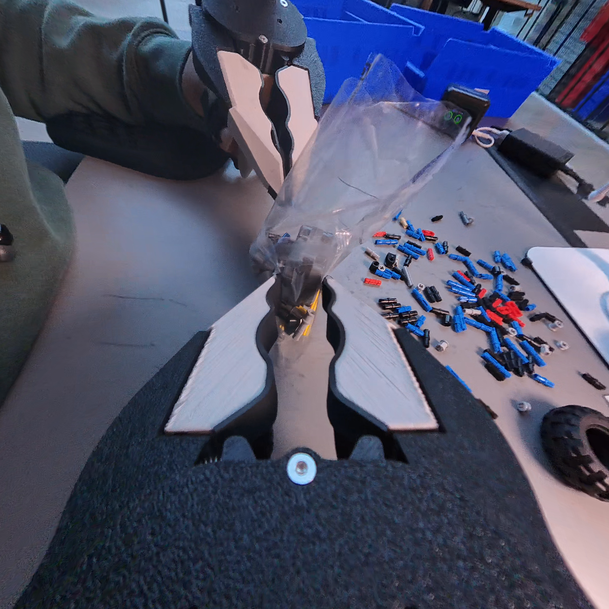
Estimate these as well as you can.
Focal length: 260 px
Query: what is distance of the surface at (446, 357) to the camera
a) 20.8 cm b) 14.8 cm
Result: a) 20.8 cm
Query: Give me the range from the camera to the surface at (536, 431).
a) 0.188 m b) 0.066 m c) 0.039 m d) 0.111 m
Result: a) 0.188 m
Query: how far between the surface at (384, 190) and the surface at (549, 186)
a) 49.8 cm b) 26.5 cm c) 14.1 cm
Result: a) 49.8 cm
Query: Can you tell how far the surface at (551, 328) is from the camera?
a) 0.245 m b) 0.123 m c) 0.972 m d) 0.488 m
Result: a) 0.245 m
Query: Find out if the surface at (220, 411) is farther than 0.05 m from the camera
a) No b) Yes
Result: b) Yes
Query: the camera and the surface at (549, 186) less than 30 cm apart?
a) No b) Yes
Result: a) No
